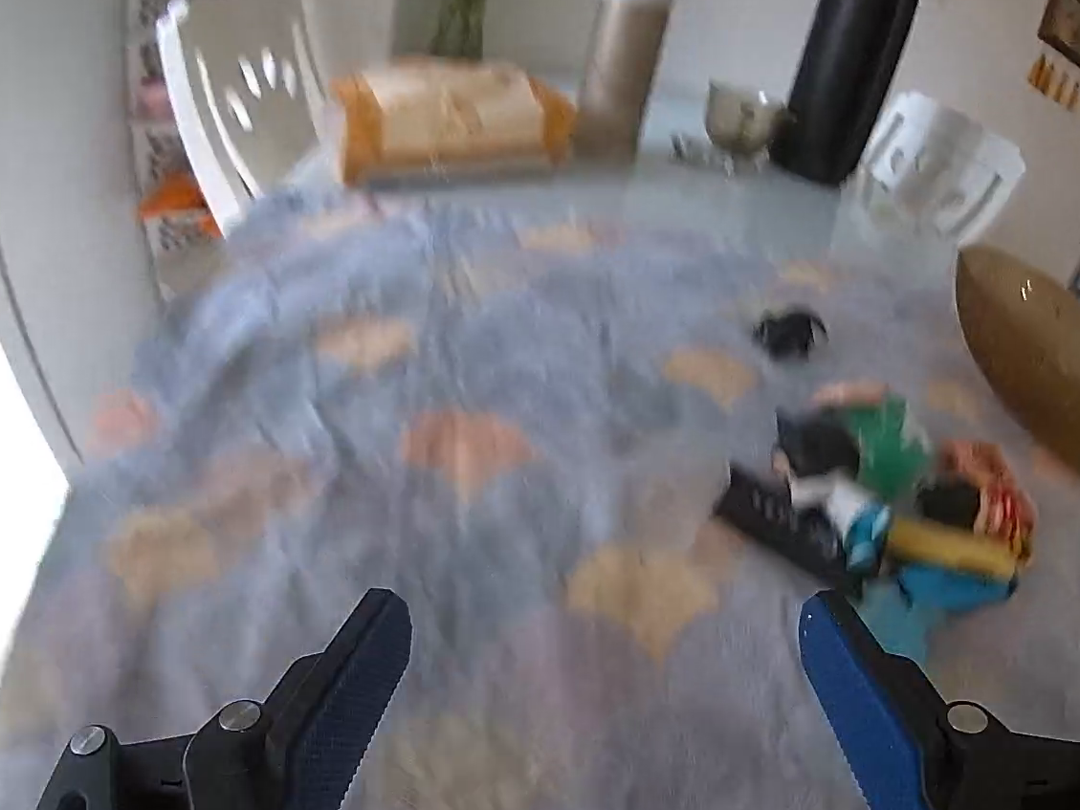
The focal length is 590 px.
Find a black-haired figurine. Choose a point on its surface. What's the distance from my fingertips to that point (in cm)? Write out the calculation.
Where the fingertips would meet: pixel (597, 593), depth ≈ 13.1 cm
Black-haired figurine: pixel (788, 333), depth ≈ 31.3 cm
Forward = object depth − fingertip depth = 31.3 − 13.1 = 18.2 cm
Right of the fingertips ≈ 10.6 cm
Down from the fingertips ≈ -9.4 cm
Straight-line distance = √(forward² + right² + down²) = √(18.2² + 10.6² + (-9.4)²) = 23.1 cm
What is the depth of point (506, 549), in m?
0.20
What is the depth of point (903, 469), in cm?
24.2
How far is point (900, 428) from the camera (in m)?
0.25
